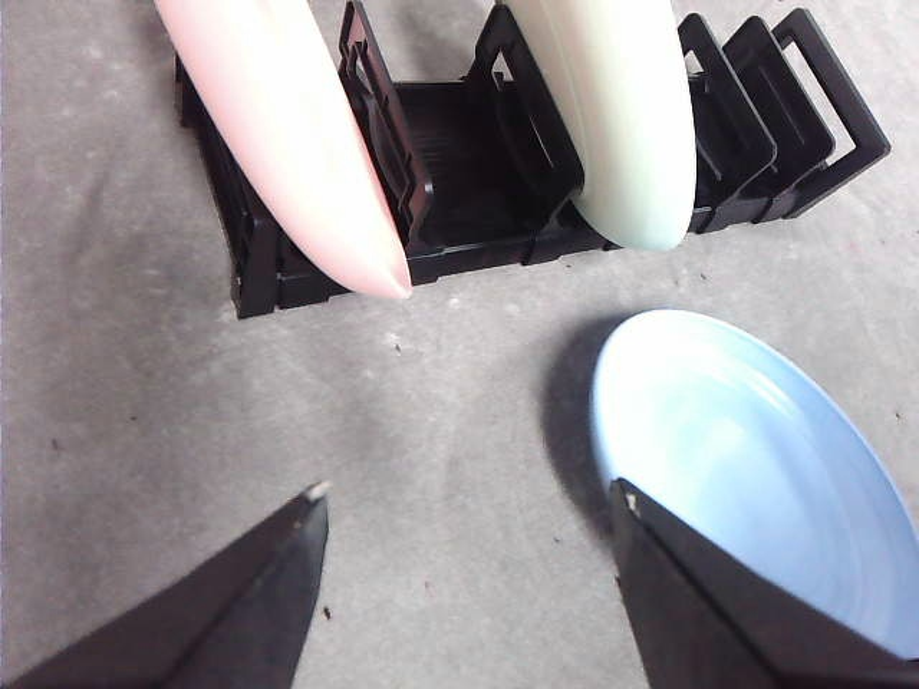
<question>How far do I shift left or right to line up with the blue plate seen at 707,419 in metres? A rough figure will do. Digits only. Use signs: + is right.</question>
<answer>0.14</answer>
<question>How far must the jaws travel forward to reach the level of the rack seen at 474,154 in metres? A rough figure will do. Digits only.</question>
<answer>0.29</answer>
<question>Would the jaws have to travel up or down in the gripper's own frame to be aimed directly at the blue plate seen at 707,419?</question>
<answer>down</answer>
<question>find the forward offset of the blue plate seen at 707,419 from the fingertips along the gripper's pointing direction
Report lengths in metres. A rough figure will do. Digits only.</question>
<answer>0.24</answer>
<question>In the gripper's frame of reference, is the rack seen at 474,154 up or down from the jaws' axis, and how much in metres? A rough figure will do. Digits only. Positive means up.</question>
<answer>0.04</answer>
